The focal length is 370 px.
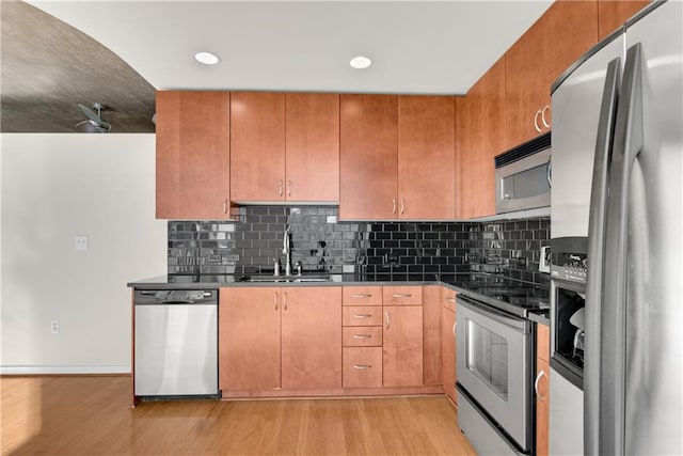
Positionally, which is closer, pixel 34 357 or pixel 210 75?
pixel 210 75

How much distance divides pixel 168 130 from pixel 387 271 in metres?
2.20

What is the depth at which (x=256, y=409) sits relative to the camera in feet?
8.70

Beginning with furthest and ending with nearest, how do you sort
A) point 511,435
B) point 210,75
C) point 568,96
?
1. point 210,75
2. point 511,435
3. point 568,96

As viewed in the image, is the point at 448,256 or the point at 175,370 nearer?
the point at 175,370

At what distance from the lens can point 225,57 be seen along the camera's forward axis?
96.2 inches

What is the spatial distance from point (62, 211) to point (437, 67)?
137 inches

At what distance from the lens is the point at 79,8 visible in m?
1.95

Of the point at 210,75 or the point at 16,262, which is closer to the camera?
the point at 210,75

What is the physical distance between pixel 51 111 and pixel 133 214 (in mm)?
1803

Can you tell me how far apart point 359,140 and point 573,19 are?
5.46 ft

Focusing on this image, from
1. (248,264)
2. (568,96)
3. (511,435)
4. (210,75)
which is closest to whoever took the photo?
(568,96)

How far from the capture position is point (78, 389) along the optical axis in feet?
9.91

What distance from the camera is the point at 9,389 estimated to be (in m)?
3.04

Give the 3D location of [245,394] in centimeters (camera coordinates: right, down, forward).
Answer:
(-73, 127, 280)

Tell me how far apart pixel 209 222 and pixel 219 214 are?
0.38 metres

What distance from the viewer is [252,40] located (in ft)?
7.34

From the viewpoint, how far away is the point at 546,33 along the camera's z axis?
186 centimetres

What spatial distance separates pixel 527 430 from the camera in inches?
62.9

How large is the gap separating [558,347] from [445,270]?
2269 millimetres

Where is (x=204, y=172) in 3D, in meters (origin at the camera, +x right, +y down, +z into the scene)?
(-1.10, -0.45, 2.96)

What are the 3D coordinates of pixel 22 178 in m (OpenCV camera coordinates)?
(-2.93, -0.45, 3.39)

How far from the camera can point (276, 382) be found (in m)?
2.77
